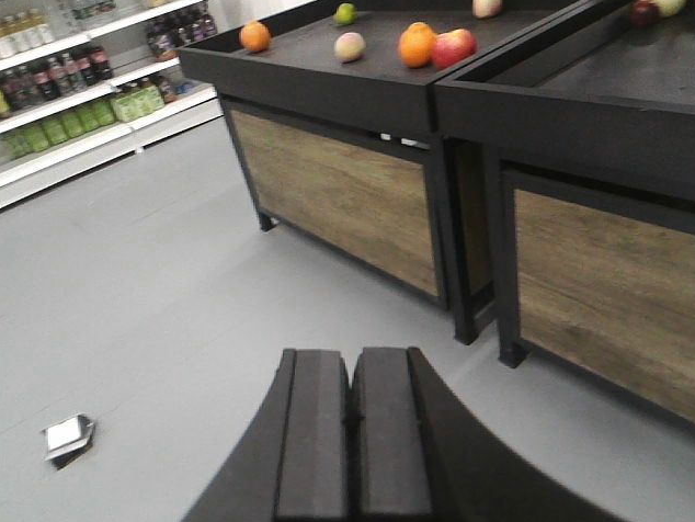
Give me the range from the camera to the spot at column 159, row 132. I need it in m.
3.33
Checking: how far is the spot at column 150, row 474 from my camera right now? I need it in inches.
52
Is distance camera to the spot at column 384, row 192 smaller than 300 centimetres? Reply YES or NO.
YES
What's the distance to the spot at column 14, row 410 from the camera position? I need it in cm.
159
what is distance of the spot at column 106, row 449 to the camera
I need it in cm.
141
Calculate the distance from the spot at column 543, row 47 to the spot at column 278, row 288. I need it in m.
1.12
